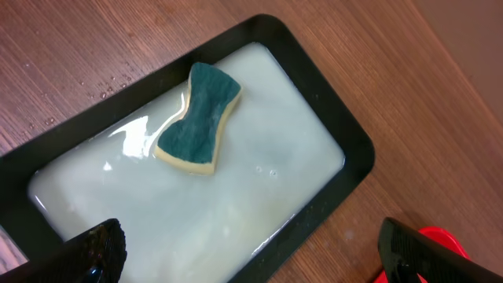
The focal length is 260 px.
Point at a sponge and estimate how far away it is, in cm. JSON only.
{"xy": [189, 140], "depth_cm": 21.3}
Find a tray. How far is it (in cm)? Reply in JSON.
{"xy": [262, 30], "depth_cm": 26.7}
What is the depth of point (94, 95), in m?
0.226
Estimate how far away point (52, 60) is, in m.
0.221
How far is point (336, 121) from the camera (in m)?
0.268
